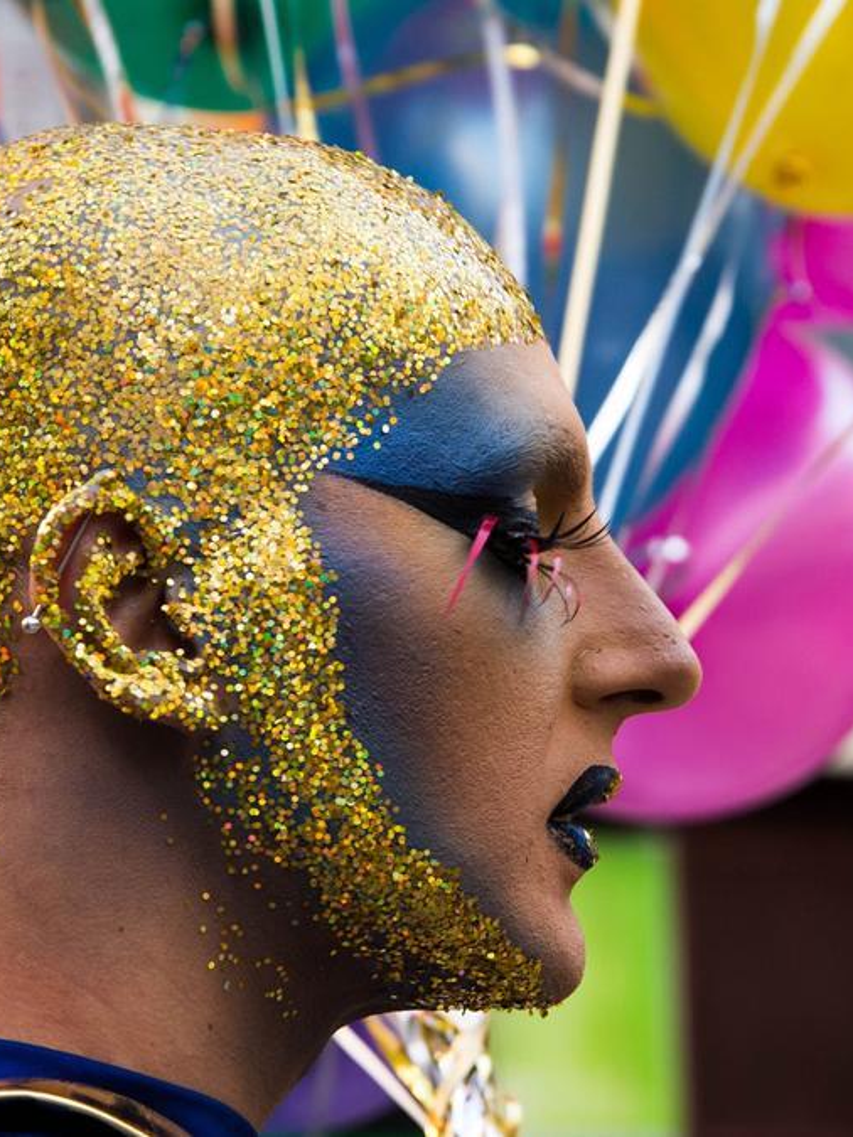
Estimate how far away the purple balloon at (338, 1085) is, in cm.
310.0
